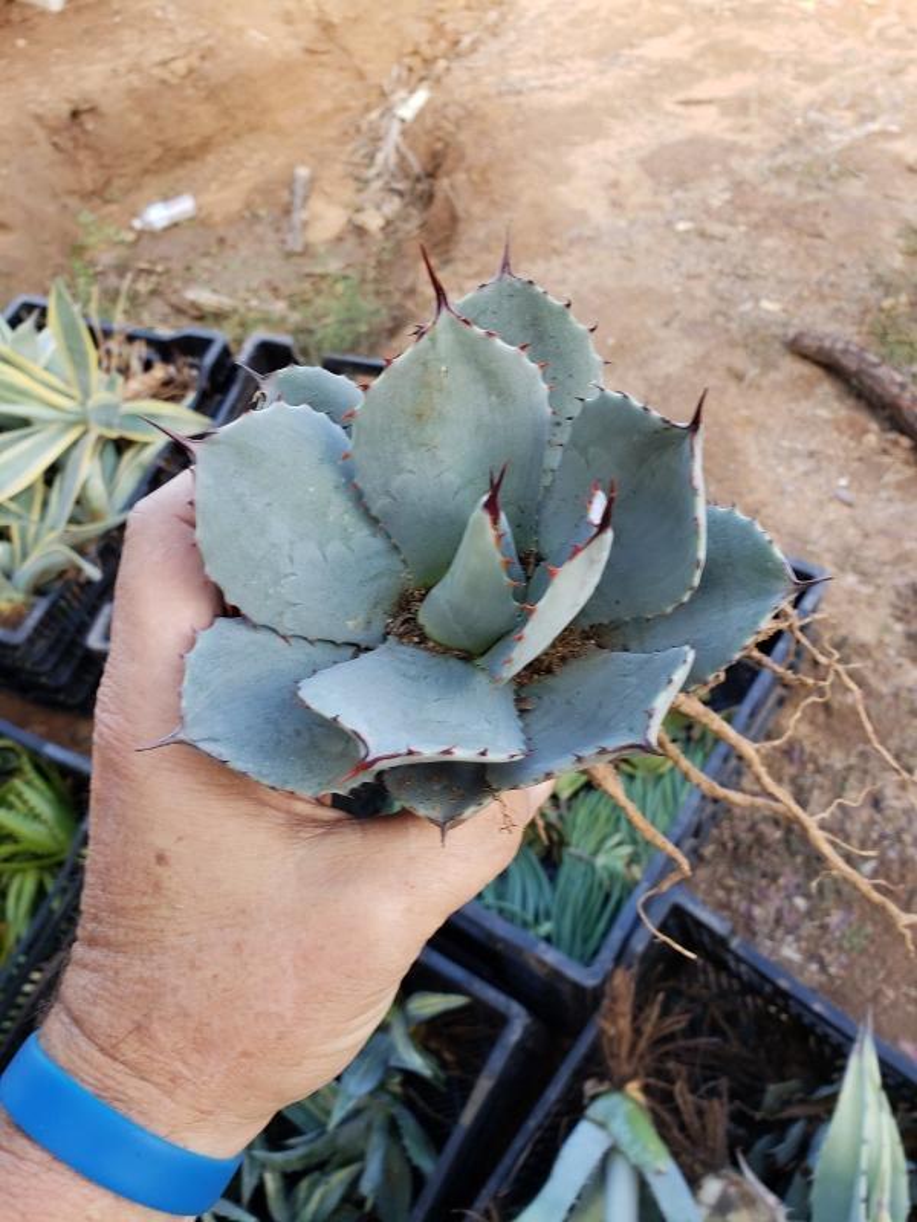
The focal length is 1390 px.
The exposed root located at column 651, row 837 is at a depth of 51.4 centimeters.
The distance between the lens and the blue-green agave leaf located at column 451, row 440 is 42.3 centimeters.
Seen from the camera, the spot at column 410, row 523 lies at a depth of 43.1 centimeters.
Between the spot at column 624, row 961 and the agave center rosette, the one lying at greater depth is the spot at column 624, row 961.
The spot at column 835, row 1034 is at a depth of 57.6 centimeters.
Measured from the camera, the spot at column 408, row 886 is 42.9 centimeters away.
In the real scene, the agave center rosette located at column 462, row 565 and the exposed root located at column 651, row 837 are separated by 17.0 centimeters, point to point.
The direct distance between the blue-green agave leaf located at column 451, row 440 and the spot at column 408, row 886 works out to 13.8 centimeters.
